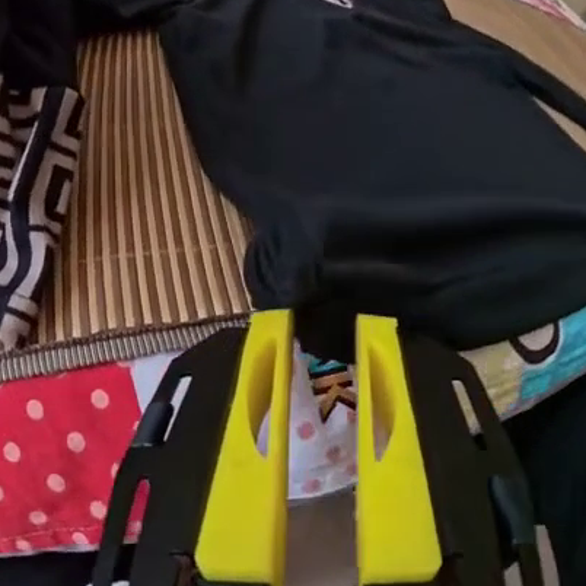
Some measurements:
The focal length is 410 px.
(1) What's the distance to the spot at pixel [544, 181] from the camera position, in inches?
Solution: ~14.2 inches.
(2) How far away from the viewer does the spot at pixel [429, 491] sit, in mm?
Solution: ~69 millimetres.
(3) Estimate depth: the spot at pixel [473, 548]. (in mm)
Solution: ~58 millimetres.
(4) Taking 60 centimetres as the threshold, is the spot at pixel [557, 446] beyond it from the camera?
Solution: No.
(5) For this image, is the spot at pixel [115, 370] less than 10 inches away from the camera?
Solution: Yes.
